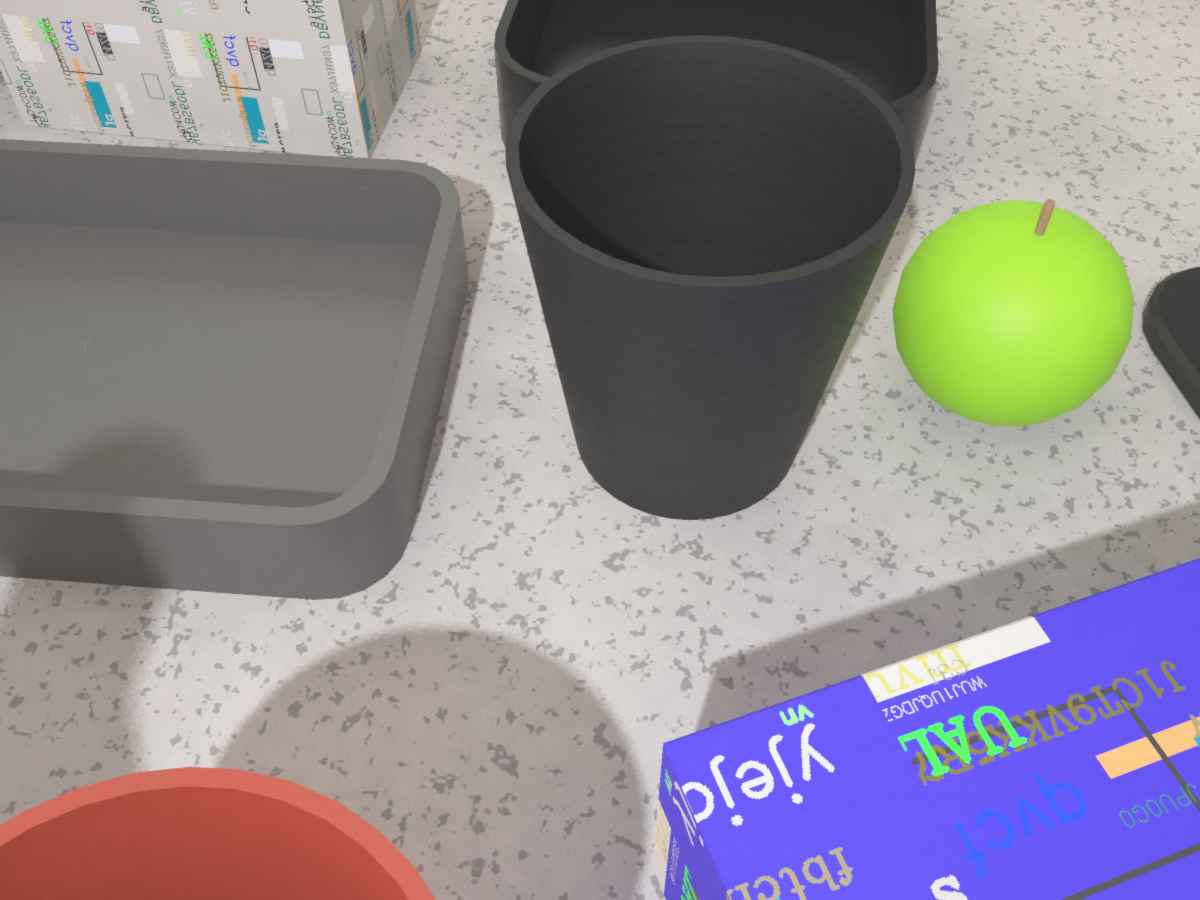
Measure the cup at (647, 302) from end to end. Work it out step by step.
Actual size ≈ 11.6 cm
Opposite edges: (580, 457), (762, 41)
Size in pixels = √((762 - 580)² + (457 - 41)²) = 454 px
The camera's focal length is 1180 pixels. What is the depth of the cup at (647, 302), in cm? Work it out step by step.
Depth = focal length · actual size / size in pixels = 1180 · 11.6 / 454 = 30.1 cm
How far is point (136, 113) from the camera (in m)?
0.421
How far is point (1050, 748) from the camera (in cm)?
21.0
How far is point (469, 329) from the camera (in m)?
0.367
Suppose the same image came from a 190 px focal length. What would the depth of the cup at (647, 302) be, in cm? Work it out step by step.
Depth = focal length · actual size / size in pixels = 190 · 11.6 / 454 = 4.9 cm
